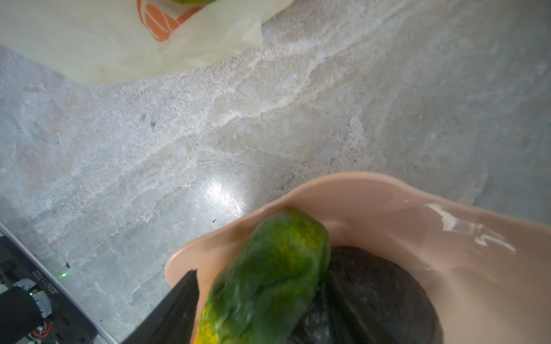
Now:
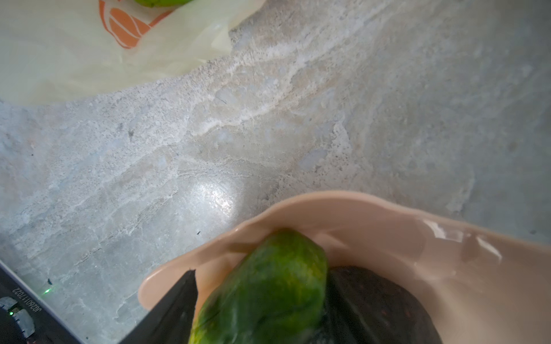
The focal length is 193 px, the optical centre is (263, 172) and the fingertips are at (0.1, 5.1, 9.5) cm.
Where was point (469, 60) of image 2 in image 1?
[485, 58]
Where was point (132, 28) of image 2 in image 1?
[163, 23]
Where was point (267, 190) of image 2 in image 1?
[282, 180]
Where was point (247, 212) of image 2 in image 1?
[262, 202]
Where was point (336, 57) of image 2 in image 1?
[354, 53]
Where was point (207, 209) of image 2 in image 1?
[223, 198]
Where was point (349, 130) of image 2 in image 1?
[365, 123]
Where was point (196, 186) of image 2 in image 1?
[213, 175]
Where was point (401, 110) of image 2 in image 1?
[416, 105]
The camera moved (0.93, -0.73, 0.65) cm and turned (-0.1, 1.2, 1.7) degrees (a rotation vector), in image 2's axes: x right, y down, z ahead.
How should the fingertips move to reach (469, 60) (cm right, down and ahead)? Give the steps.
In image 1: (485, 58)
Lens distortion: small
Without the rotation = (485, 58) rotated by (0.1, -1.2, -1.7) degrees = (473, 54)
Parallax in y = 54 - 60 = -6 px, too small to triangulate
Estimated depth ≈ 10.3 cm
Right of the camera ≈ 11.0 cm
Down from the camera ≈ -5.5 cm
From the fingertips = (right, down, depth) - fingertips = (11.0, -5.5, 10.3) - (0.1, 5.1, 9.5) = (10.9, -10.6, 0.8) cm
If I closed now, would that point be between the fingertips? no
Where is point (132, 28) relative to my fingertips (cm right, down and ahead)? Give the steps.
In image 1: (163, 23)
Lens distortion: small
Without the rotation = (163, 23) rotated by (0.1, -1.2, -1.7) degrees = (153, 24)
Parallax in x = 153 - 132 = 21 px
Pixels from centre = 153 - 263 = -110 px
Depth = (focal length · move right - pixels from centre · move ahead) / parallax = (193 · 0.93 - (-110) · 0.65) / 21 = (179.49 - (-71.5)) / 21 = 250.99 / 21 = 12.0 cm
Right of the camera ≈ -8.2 cm
Down from the camera ≈ -8.4 cm
From the fingertips = (right, down, depth) - fingertips = (-8.2, -8.4, 12.0) - (0.1, 5.1, 9.5) = (-8.3, -13.5, 2.5) cm
If I closed now, would that point be between the fingertips? no
